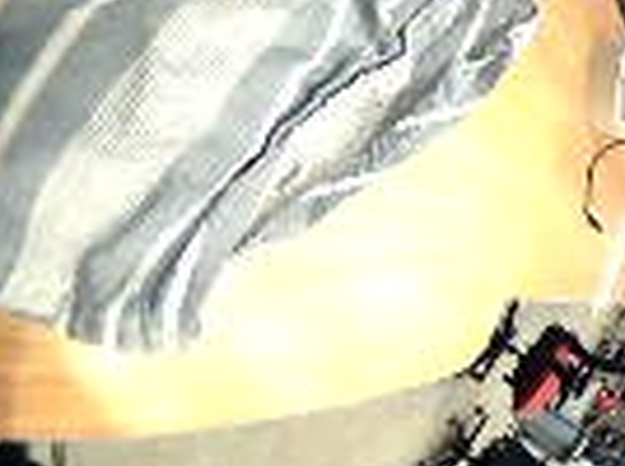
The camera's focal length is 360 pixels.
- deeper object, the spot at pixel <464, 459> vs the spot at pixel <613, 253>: the spot at pixel <464, 459>
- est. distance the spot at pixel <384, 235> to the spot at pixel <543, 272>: 34.9 centimetres
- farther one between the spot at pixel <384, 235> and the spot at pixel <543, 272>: the spot at pixel <543, 272>
